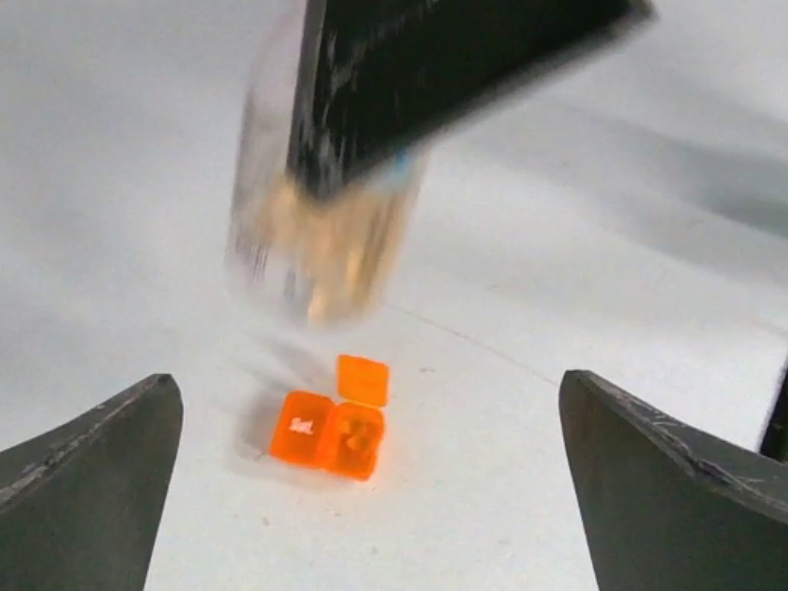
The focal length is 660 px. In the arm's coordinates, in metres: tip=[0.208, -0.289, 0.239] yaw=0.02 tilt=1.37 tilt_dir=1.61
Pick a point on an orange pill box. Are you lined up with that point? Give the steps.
Orange pill box: at (330, 433)
Going straight down, the gripper lands at: (411, 547)
Offset right in the image ≈ -0.043 m
Offset up in the image ≈ 0.057 m
Image right, in the arm's axes = (cos(yaw), sin(yaw)) = (cos(0.02), sin(0.02)) = (1.000, 0.020)
Image up, in the arm's axes = (-sin(yaw), cos(yaw)) = (-0.020, 1.000)
Move = offset right × image right + offset up × image up = -0.043 × (1.000, 0.020) + 0.057 × (-0.020, 1.000) = (-0.044, 0.056) m
Goal = tip + move = (0.208, -0.289) + (-0.044, 0.056) = (0.164, -0.233) m
Length of the move = √((-0.044)² + 0.056²) = 0.071 m
Lined up (within 0.02 m)? 0.071 ≥ 0.02, so no
